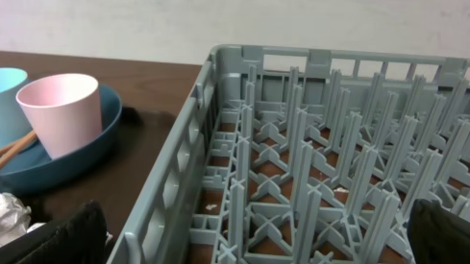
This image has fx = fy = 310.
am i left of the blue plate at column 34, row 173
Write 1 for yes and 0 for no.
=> 0
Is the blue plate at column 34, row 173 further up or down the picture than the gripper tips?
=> up
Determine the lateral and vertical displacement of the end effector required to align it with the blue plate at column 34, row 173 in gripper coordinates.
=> left by 0.199 metres, down by 0.097 metres
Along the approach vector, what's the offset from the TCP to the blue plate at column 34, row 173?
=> approximately 0.162 metres
